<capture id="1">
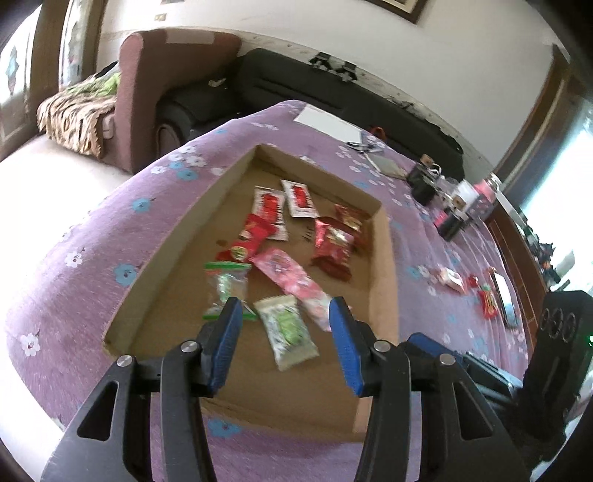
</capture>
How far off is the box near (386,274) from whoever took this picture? 235 mm
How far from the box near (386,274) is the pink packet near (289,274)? 115 mm
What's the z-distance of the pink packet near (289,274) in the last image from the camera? 197 mm
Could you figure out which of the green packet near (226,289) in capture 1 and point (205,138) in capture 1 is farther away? point (205,138) in capture 1
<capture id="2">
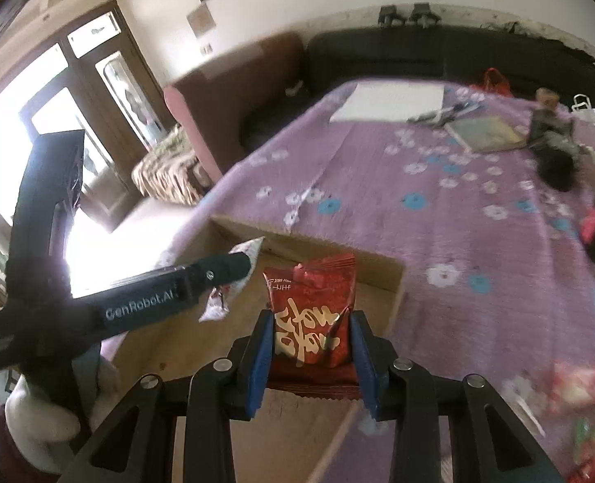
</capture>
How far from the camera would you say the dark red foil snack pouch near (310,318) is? 117 mm
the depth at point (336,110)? 420 mm
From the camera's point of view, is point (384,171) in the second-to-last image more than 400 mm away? yep
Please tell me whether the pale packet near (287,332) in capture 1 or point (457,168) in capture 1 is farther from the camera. point (457,168) in capture 1
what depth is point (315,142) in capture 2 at 359 mm
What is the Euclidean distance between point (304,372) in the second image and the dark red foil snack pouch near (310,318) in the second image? 26 mm
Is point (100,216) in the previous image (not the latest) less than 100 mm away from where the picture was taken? nope
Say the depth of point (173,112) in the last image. 1062 mm
